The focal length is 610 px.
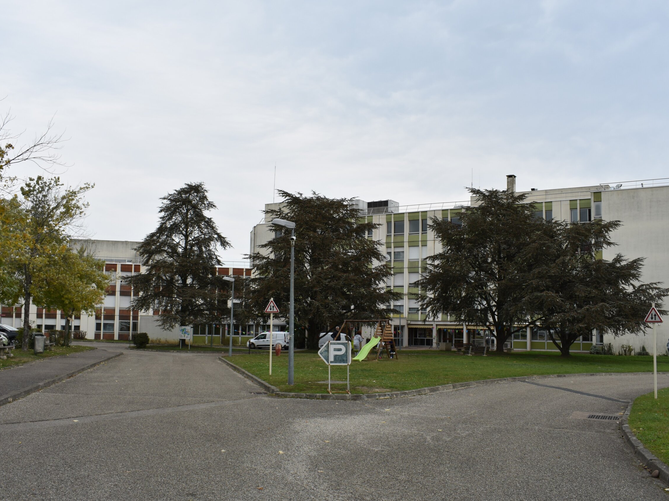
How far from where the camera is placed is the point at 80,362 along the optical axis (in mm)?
27002

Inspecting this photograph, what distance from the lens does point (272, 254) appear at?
166 ft

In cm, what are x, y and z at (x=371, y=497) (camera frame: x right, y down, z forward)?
(39, 264, 653)

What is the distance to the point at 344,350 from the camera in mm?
17295

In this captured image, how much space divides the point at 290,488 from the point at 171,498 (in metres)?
1.28

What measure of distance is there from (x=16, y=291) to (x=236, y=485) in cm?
3174

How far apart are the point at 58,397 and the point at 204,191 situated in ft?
140

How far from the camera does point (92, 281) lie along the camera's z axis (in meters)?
39.6

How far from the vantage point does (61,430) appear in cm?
1028

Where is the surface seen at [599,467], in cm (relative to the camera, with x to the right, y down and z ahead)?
(362, 297, 824)

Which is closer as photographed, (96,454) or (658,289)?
(96,454)

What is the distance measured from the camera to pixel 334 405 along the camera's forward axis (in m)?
14.7

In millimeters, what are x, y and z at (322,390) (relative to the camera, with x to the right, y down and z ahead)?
(-345, 3957, 17203)

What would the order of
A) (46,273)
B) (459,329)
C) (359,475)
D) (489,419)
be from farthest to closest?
(459,329) → (46,273) → (489,419) → (359,475)

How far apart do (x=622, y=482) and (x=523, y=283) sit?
35104 mm

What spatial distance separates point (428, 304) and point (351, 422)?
36447 mm

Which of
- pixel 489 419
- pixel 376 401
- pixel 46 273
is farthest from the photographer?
pixel 46 273

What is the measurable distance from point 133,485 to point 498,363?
29.5 m

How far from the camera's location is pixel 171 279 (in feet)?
176

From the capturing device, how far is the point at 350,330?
130 ft

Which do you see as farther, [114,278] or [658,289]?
[114,278]

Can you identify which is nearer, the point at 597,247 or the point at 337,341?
the point at 337,341

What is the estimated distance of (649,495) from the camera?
6826 millimetres
